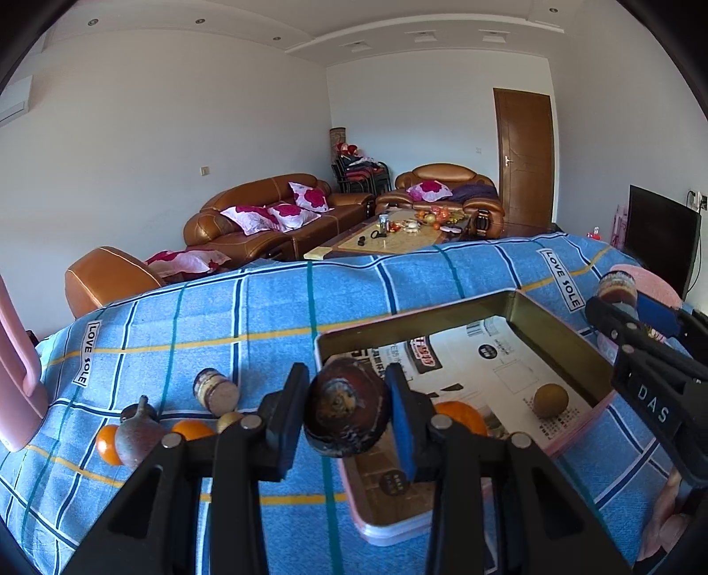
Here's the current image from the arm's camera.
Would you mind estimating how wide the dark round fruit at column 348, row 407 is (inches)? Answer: 1.3
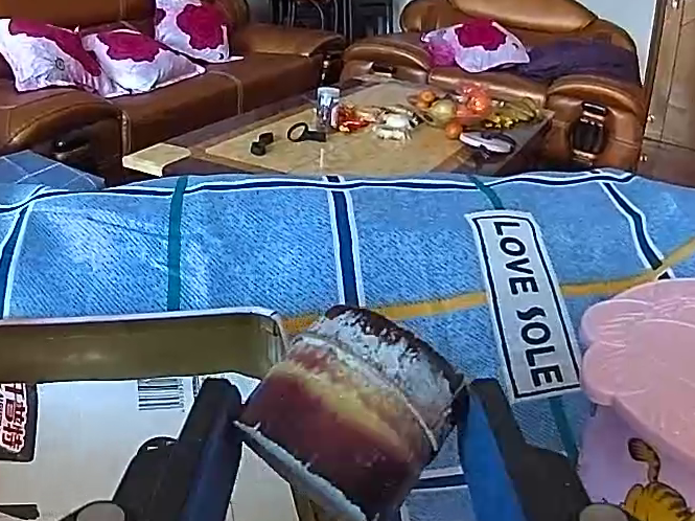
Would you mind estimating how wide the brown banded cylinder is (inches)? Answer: 1.2
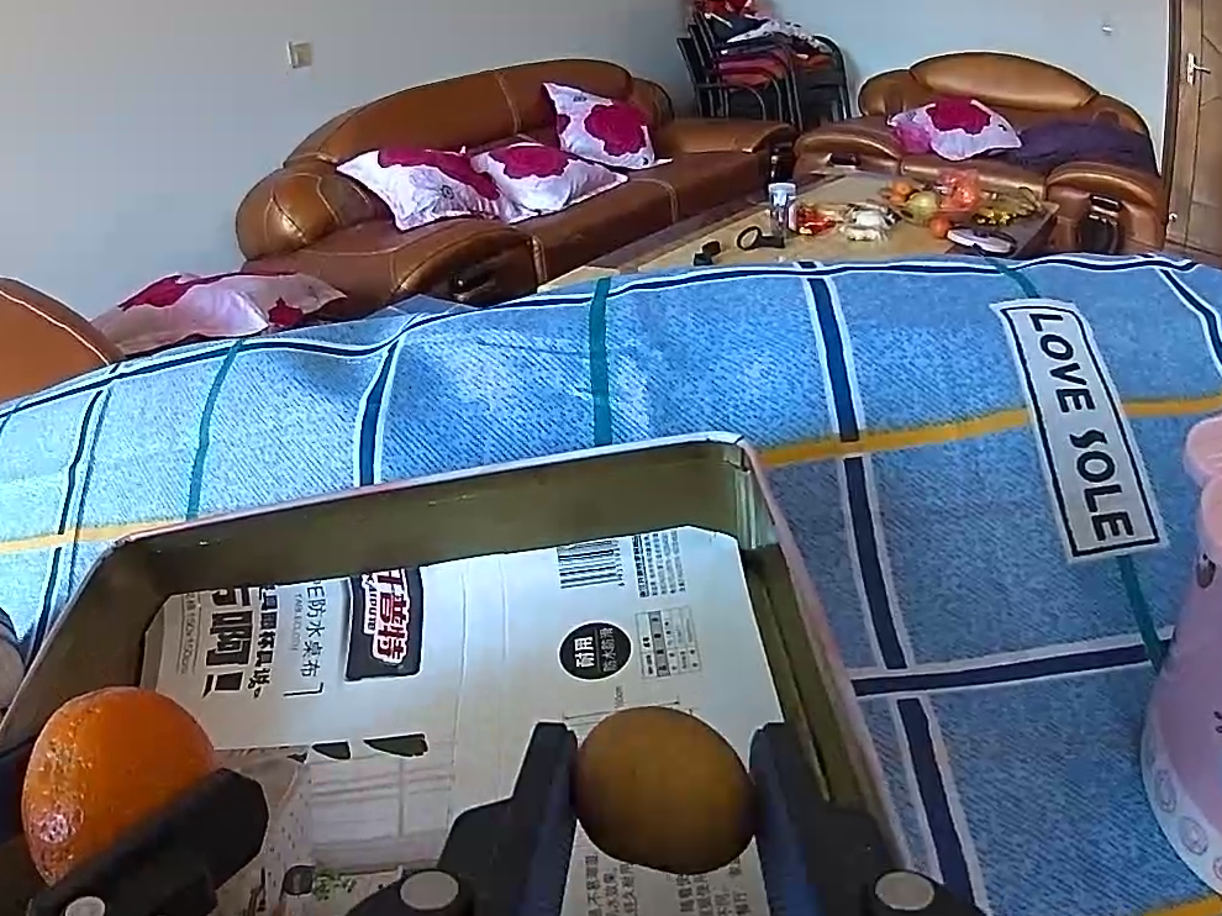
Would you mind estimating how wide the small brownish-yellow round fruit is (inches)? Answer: 1.0
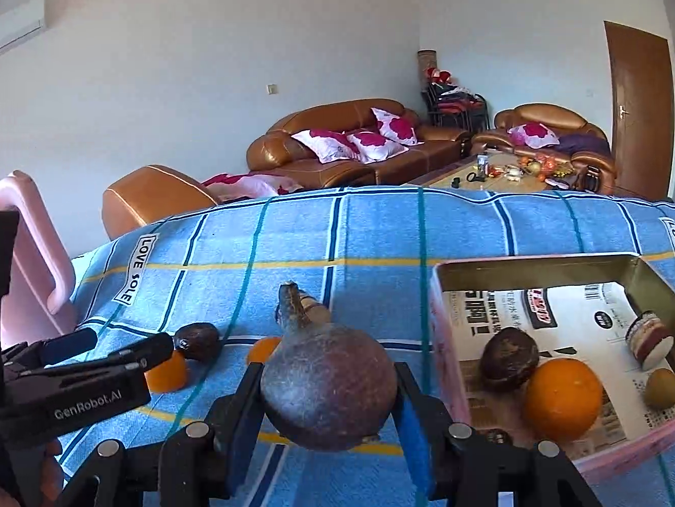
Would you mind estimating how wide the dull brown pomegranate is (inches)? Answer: 1.7
